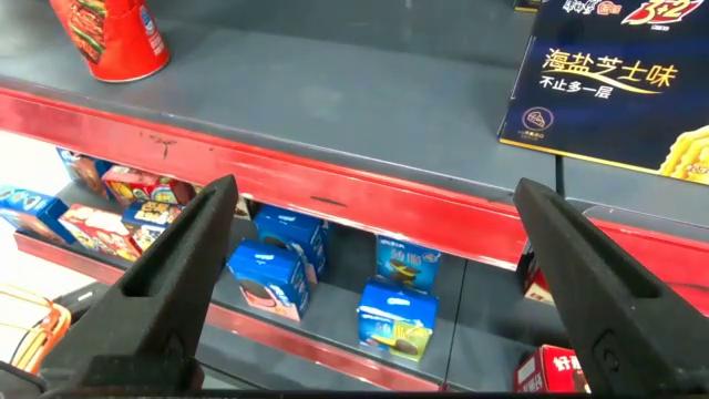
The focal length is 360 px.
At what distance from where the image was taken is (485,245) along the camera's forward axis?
23.5 centimetres

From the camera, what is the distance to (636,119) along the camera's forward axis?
0.204 m

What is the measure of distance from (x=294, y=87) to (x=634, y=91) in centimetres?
22.6

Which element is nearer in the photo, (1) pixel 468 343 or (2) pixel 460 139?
(2) pixel 460 139

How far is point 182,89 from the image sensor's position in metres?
0.299

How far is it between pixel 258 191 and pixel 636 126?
0.799ft

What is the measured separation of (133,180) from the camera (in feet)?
2.267

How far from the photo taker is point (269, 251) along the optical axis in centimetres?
51.0

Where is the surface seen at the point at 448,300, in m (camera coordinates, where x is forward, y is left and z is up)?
(0.618, -0.163, -0.173)

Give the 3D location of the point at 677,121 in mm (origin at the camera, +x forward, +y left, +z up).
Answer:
(196, -176, 42)

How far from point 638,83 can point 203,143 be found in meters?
0.271

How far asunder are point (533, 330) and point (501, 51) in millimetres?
454

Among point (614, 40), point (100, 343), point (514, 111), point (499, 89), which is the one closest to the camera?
point (100, 343)

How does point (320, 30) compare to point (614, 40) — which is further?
point (320, 30)

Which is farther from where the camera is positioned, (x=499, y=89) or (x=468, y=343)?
(x=468, y=343)

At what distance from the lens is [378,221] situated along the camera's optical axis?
253mm

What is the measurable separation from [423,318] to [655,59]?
367 millimetres

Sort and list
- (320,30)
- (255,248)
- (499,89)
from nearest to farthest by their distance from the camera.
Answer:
(499,89) → (320,30) → (255,248)

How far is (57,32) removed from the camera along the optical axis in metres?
0.370

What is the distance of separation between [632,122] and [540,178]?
5.6cm

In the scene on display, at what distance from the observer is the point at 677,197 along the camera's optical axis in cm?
20.9

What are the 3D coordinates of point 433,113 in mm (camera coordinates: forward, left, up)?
(269, -60, 62)

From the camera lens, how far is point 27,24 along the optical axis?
380 millimetres
